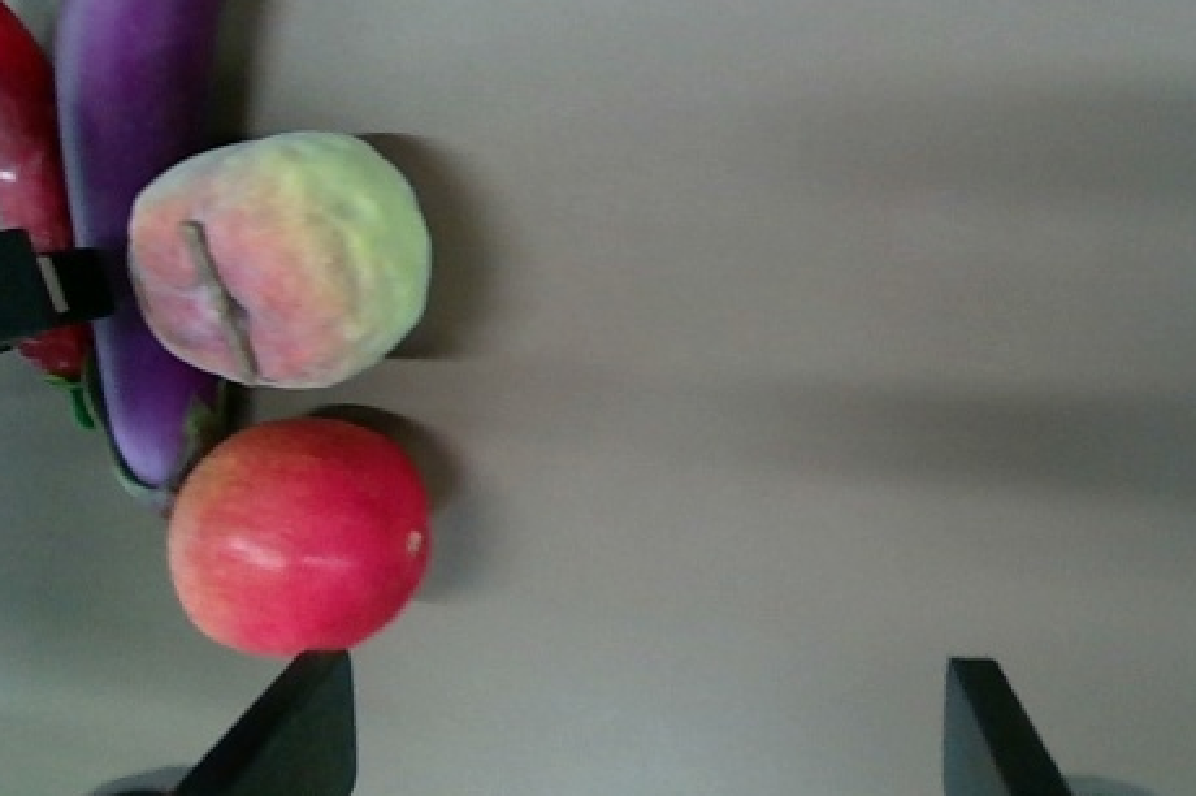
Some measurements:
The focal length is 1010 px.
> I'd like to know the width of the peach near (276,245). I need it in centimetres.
8 cm wide.
